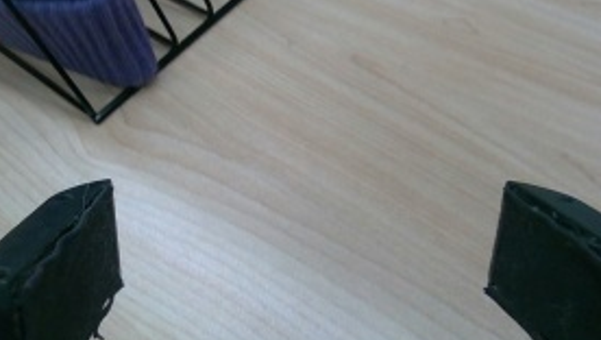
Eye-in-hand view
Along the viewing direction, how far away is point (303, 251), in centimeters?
~20.9 cm

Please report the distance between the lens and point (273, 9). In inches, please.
~11.4 in

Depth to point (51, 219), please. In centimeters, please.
~7.4 cm

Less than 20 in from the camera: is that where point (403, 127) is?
yes

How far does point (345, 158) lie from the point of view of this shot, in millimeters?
~234 mm

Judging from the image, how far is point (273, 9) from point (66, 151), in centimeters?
~14.6 cm

